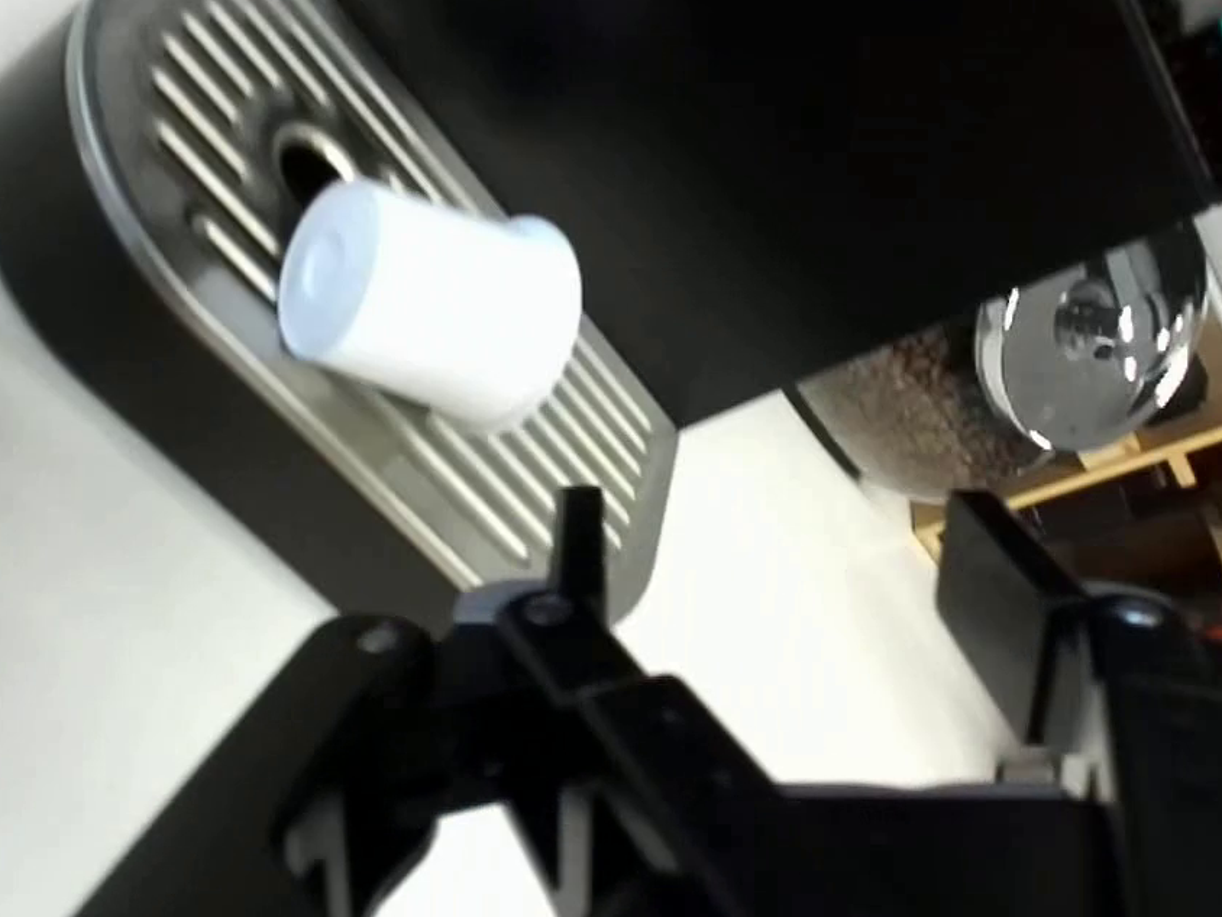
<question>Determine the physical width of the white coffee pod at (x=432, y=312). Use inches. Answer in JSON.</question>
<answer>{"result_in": 1.6}</answer>
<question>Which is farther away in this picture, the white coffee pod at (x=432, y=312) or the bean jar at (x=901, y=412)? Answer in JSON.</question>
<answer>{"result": "bean jar"}</answer>
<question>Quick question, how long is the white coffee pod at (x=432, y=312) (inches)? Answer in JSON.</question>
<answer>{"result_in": 2.5}</answer>
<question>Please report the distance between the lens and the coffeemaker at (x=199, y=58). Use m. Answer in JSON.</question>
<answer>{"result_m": 0.226}</answer>
